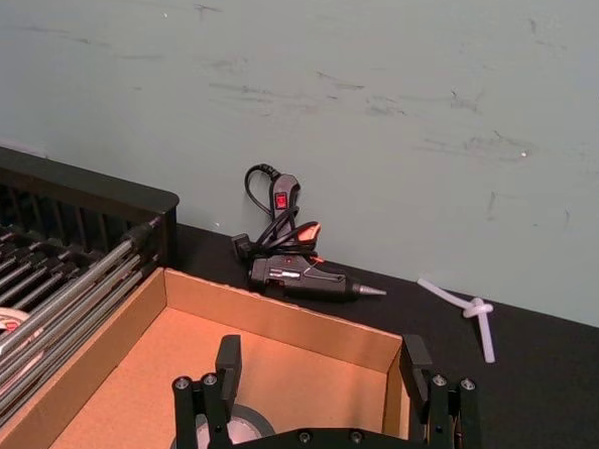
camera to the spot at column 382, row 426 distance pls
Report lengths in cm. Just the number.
26.3

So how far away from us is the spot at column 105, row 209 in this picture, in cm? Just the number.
31.4

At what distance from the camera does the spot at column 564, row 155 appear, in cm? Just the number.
30.0

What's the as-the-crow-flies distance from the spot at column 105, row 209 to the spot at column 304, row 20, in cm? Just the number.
21.3

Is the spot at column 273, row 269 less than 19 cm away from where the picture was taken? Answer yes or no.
no

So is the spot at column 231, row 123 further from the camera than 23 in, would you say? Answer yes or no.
no

